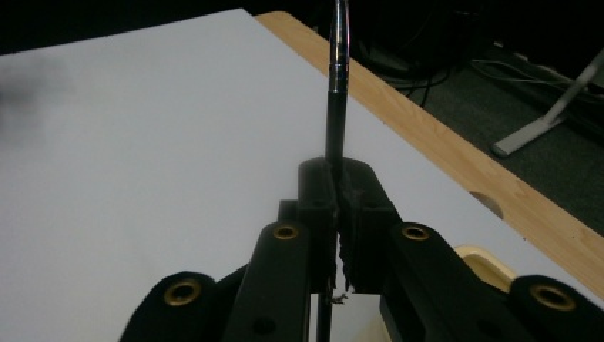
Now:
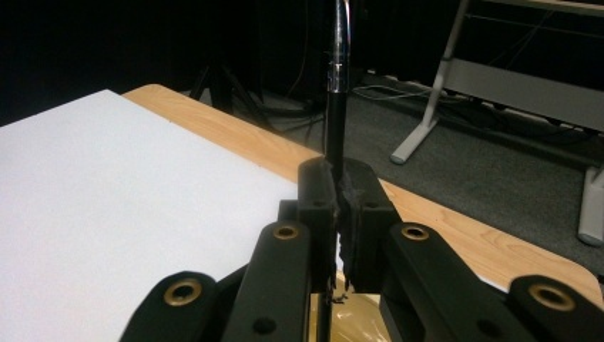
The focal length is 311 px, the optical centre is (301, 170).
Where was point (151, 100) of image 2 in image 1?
[281, 28]
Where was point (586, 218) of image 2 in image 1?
out of view
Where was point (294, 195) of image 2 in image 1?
[416, 164]
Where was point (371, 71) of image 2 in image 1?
[498, 45]
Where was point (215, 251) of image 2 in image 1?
hidden
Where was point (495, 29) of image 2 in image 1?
out of view
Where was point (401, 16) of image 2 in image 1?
out of view
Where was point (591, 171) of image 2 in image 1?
out of view
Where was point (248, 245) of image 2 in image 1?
hidden
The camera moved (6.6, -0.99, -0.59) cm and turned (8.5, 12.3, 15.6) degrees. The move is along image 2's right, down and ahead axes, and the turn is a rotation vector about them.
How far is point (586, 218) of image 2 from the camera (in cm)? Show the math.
In image 1: out of view, so can't triangulate
Depth by eye ≈ 120.0 cm
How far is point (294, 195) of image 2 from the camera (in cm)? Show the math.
In image 1: (416, 164)
Lens distortion: small
Without the rotation = (416, 164) rotated by (-8.5, -12.3, -15.6) degrees = (346, 189)
Disparity in x = 346 - 294 = 52 px
Pixels from centre = 346 - 301 = 45 px
Depth = (focal length · move right - pixels from centre · move ahead) / disparity = (311 · 6.6 - 45 · (-0.59)) / 52 = (2052.6 - (-26.55)) / 52 = 2079.15 / 52 = 40.0 cm
